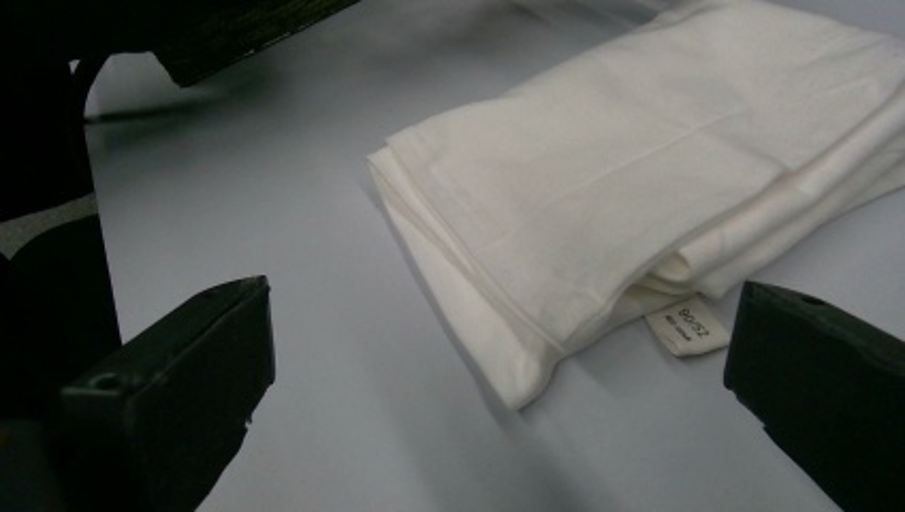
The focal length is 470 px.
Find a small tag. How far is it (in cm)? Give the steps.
Pixel: (686, 323)
Endpoints: (661, 341), (716, 319)
Apparent span = √((716 - 661)² + (341 - 319)²) = 59 px
Real span ≈ 2.1 cm
Depth = focal length · real span / apparent span = 470 · 2.1 / 59 = 16.7 cm
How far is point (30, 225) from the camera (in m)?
1.170
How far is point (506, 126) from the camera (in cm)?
21.1
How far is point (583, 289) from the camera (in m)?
0.150
